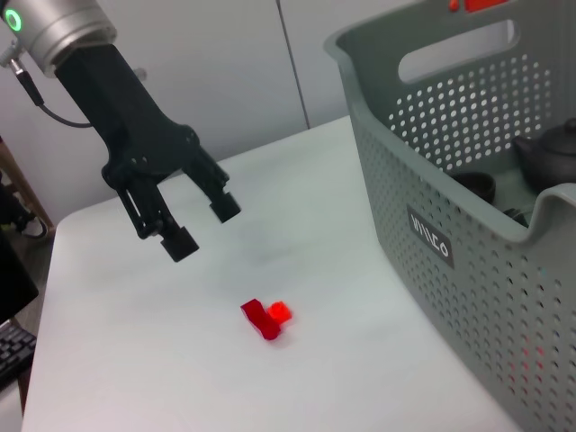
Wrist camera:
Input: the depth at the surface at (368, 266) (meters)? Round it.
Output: About 0.49 m
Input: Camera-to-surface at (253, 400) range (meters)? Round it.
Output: About 0.40 m
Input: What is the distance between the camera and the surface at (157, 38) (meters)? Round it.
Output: About 0.70 m
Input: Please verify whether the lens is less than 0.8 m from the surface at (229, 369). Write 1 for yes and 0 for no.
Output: 1
